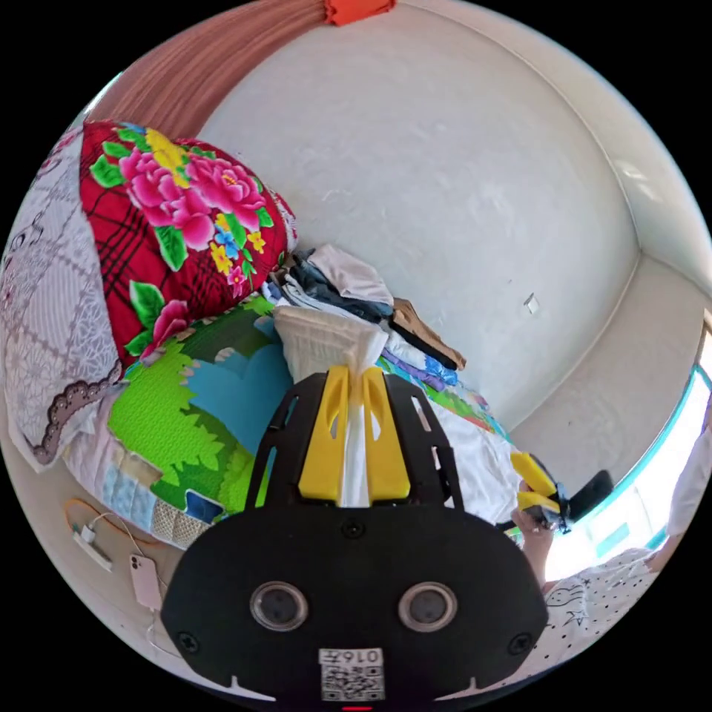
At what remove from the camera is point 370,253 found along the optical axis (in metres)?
1.049

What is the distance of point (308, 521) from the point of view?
0.154 ft

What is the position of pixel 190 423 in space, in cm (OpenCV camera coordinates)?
(-27.6, 9.9, 26.8)

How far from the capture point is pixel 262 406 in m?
0.402

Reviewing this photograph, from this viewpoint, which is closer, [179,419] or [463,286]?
[179,419]

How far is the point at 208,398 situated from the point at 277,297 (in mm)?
518

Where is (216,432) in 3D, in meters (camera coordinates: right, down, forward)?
(-0.242, 0.117, 0.295)

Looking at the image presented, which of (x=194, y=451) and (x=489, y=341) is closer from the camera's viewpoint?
(x=194, y=451)

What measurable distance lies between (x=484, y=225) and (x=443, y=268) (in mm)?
360

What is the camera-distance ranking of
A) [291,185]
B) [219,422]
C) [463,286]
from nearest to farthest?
[219,422], [291,185], [463,286]

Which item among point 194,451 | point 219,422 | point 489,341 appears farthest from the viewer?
point 489,341

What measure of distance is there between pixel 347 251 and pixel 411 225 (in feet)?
1.219

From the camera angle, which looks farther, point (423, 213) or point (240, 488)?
point (423, 213)

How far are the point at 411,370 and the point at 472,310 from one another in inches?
26.32

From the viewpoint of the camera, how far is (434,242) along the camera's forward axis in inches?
39.48

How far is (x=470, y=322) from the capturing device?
130.3 centimetres

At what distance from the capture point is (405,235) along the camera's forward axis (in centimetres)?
98.8

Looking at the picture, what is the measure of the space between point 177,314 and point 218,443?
0.837 ft

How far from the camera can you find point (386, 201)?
0.882 m

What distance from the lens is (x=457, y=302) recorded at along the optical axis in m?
1.220

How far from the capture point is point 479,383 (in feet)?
5.406

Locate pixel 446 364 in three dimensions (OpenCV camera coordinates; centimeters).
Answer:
(45.9, 1.0, 106.1)

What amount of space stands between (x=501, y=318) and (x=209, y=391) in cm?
163.9
